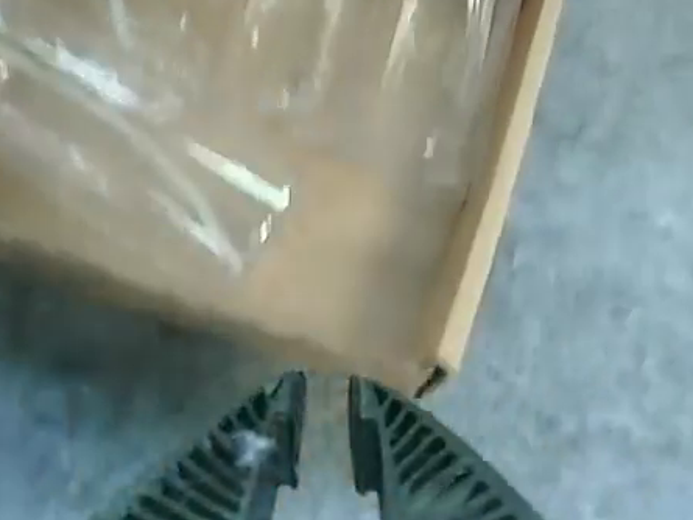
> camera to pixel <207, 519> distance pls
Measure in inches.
3.7 inches
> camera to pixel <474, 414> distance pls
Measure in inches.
7.5 inches
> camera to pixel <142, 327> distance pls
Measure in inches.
7.7 inches
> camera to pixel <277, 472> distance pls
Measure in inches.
4.2 inches
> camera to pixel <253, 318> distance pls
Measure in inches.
6.4 inches
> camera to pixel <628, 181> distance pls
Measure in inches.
8.8 inches
